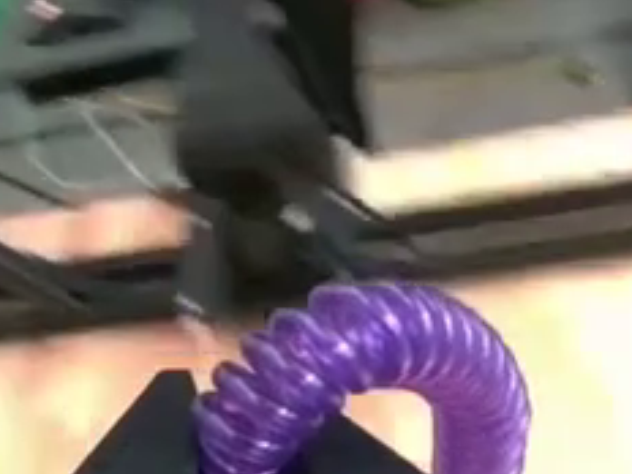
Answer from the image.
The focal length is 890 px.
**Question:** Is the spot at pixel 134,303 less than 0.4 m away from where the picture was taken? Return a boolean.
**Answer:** false

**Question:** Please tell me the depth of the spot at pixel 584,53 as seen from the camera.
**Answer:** about 294.6 cm

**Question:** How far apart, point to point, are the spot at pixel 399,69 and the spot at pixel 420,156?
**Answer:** about 238.2 cm

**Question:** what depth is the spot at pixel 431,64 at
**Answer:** about 306.5 cm

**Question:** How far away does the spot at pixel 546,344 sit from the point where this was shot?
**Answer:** about 55.4 cm

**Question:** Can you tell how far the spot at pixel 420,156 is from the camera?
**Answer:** about 74.8 cm

